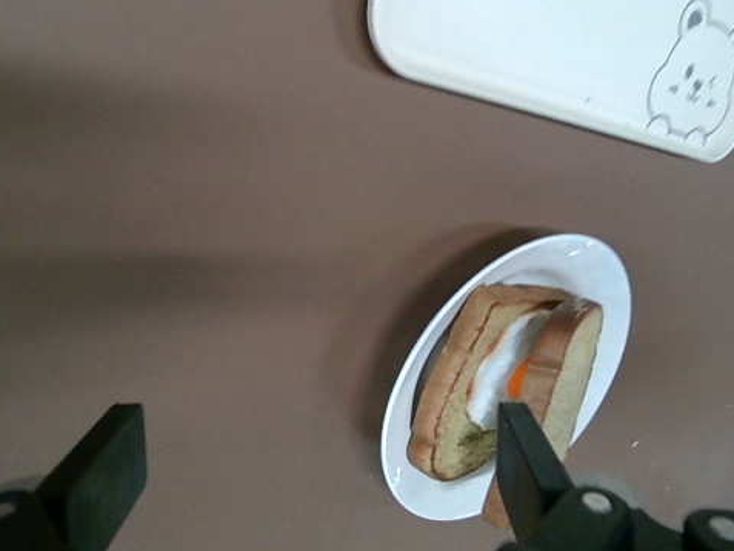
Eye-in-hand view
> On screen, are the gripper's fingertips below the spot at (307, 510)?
No.
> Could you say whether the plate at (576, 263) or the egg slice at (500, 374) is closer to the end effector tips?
The egg slice.
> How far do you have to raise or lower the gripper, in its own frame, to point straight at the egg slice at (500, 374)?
Down 7.0 cm.
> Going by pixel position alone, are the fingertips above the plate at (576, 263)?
No.
